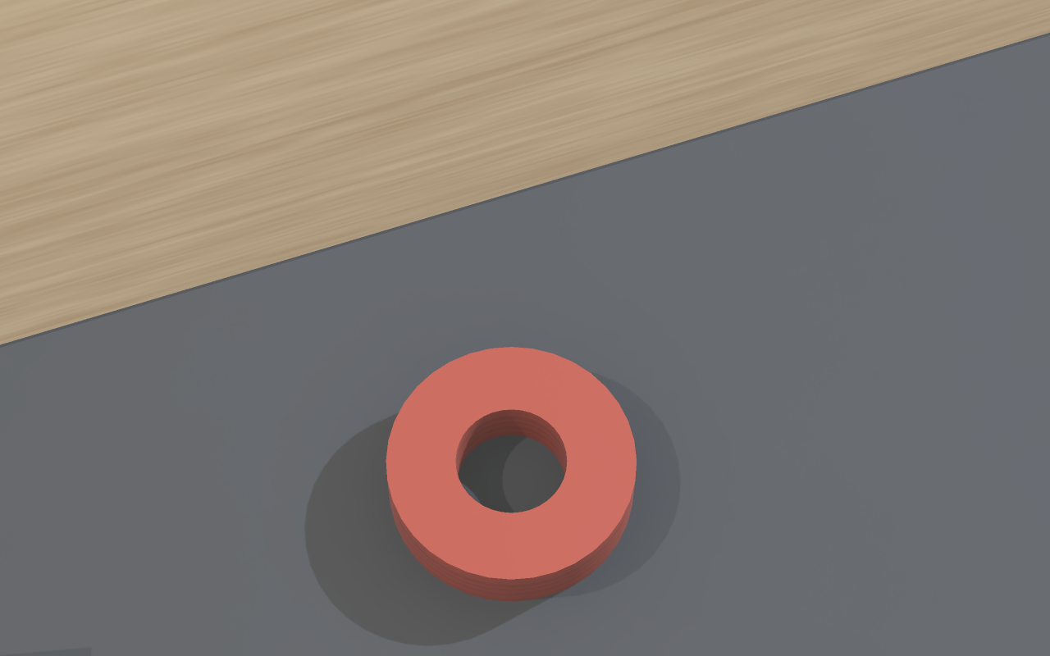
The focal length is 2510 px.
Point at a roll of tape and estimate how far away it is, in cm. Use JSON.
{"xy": [536, 412], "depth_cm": 72.8}
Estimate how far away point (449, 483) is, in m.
0.718
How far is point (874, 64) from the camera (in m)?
1.430
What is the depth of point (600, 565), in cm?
72.8
